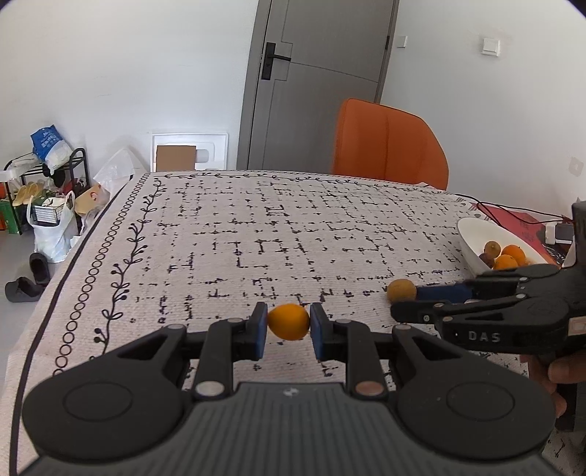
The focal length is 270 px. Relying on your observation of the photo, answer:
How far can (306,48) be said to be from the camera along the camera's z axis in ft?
4.24

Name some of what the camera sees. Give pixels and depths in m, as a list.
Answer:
- rack (75, 161): 1.194 m
- tablecloth (256, 234): 0.288 m
- orange chair (388, 143): 0.796 m
- small orange fruit (288, 321): 0.134 m

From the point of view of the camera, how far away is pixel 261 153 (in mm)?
1613

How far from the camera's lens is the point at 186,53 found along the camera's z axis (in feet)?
3.80

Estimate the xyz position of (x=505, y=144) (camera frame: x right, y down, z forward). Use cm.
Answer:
(85.5, -39.6, 77.6)

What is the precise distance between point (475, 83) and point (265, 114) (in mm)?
1163

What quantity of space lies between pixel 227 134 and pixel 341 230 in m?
1.40

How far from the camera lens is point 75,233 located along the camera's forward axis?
1172 mm

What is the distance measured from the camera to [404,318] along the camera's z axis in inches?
7.72

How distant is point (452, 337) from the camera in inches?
5.50

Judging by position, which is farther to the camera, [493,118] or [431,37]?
[431,37]

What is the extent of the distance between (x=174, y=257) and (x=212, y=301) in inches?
2.71

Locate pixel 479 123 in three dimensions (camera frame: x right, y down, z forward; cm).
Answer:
(81.9, -52.0, 88.5)

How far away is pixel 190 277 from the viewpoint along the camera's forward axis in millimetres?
220

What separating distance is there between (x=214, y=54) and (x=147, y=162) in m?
0.76

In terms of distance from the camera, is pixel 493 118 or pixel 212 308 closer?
pixel 212 308

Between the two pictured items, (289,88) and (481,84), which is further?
(289,88)

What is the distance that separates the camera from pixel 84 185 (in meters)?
1.33
